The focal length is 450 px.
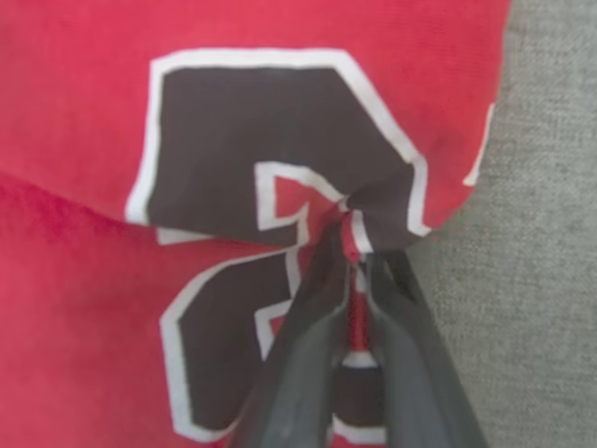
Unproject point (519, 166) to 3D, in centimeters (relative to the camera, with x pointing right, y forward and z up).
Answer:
(4.6, 8.6, 1.2)

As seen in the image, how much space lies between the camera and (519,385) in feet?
0.301

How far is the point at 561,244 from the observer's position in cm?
8.6

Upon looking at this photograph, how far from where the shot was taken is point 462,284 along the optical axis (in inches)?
3.59

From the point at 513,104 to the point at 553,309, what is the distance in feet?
0.146

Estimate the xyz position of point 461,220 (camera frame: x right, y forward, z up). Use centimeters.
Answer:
(3.4, 9.0, 0.1)

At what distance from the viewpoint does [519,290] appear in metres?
0.089

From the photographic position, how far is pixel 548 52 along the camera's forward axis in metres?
0.083

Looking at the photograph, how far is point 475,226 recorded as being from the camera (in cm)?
8.9

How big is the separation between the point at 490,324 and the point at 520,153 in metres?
0.037

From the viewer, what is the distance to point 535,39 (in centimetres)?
8.3

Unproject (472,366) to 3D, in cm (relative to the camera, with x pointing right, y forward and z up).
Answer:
(3.8, 9.3, -3.1)

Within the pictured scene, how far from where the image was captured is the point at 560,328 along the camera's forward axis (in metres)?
0.089

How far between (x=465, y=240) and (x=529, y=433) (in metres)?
0.047

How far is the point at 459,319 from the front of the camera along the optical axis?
92mm
